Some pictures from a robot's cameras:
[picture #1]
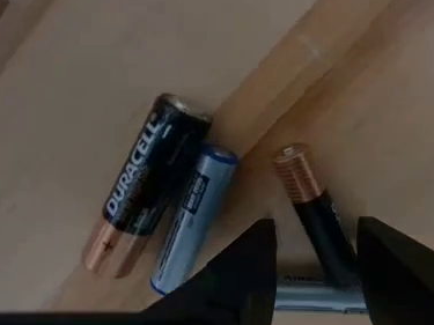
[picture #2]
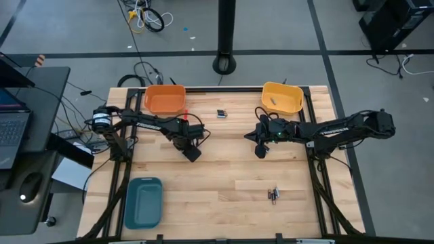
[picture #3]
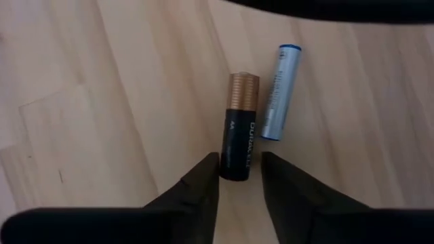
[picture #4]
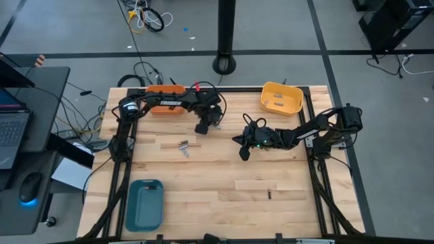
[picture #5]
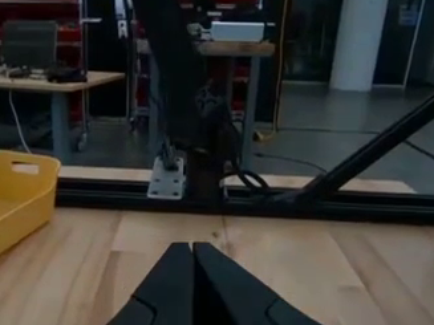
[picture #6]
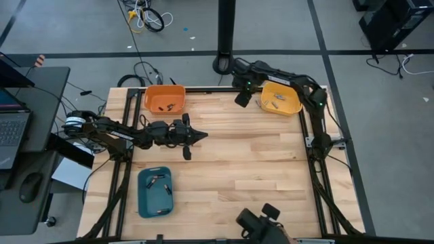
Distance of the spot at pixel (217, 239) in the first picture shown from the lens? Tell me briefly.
About 10.3 cm from the camera.
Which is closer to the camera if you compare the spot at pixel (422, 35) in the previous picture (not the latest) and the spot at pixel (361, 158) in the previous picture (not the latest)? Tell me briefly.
The spot at pixel (361, 158) in the previous picture (not the latest) sits closer.
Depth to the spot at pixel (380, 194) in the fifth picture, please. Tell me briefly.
Close to 69.2 cm.
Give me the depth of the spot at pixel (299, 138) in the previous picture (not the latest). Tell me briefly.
Depth: 397.9 cm.
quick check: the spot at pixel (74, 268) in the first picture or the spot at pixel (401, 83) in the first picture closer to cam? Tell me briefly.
That's the spot at pixel (401, 83) in the first picture.
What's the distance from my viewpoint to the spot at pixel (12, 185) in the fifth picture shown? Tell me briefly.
The camera is 58.0 cm from the spot at pixel (12, 185) in the fifth picture shown.
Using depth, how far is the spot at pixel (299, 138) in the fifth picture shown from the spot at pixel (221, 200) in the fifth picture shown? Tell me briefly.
About 343.9 cm apart.
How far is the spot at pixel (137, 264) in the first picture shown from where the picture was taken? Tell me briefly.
Around 10.7 cm.
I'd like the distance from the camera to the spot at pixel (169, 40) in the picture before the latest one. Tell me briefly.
I'd say 49.9 cm.
